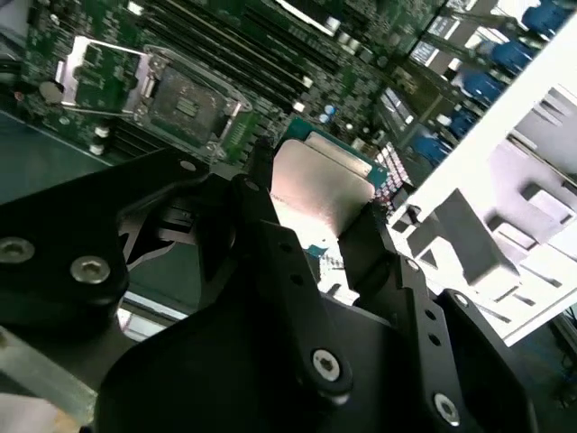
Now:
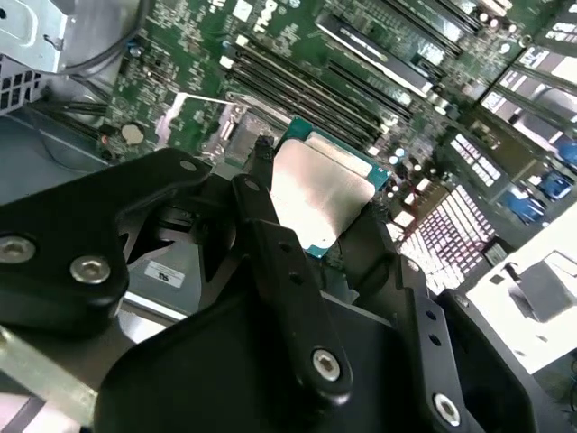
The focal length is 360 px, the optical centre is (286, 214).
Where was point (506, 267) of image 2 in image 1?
[408, 211]
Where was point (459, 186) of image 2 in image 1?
[388, 143]
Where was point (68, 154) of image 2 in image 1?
out of view
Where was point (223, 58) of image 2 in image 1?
[130, 3]
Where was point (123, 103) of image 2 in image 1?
[38, 58]
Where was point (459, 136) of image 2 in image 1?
[388, 90]
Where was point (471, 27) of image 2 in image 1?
out of view
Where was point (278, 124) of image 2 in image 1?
[200, 80]
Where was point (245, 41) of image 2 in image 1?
out of view
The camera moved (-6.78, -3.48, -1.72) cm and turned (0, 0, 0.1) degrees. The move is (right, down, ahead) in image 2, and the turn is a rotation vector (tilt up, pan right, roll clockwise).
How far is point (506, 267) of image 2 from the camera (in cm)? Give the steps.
Match in image 1: (408, 211)
Lens distortion: small
Without the rotation = (408, 211) rotated by (0, 0, -0.1) degrees = (408, 211)
Parallax in x = 408 - 506 = -98 px
Pixels from centre = 408 - 286 = 122 px
Depth = (focal length · move right - pixels from centre · move ahead) / parallax = (360 · (-6.78) - 122 · (-1.72)) / (-98) = (-2440.8 - (-209.84)) / (-98) = -2230.96 / (-98) = 22.8 cm
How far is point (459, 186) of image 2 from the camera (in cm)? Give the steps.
Match in image 1: (388, 143)
Lens distortion: small
Without the rotation = (388, 143) rotated by (0, 0, -0.1) degrees = (388, 143)
Parallax in x = 388 - 459 = -71 px
Pixels from centre = 388 - 286 = 102 px
Depth = (focal length · move right - pixels from centre · move ahead) / parallax = (360 · (-6.78) - 102 · (-1.72)) / (-71) = (-2440.8 - (-175.44)) / (-71) = -2265.36 / (-71) = 31.9 cm
